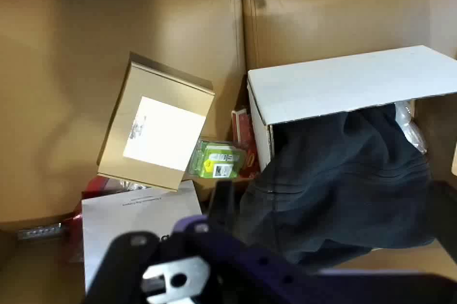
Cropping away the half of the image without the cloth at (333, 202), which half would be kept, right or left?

right

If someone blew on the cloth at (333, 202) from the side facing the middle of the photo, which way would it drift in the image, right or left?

right

